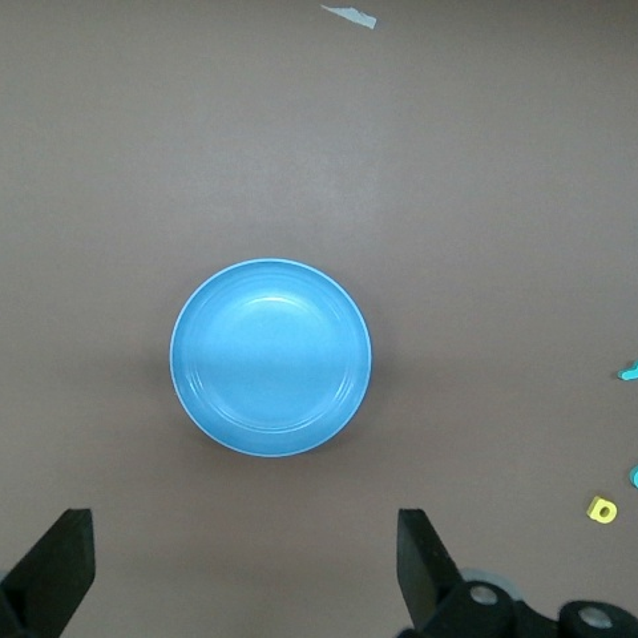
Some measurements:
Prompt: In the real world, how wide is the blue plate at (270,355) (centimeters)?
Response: about 19.6 cm

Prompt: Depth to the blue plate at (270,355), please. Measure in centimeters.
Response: about 52.3 cm

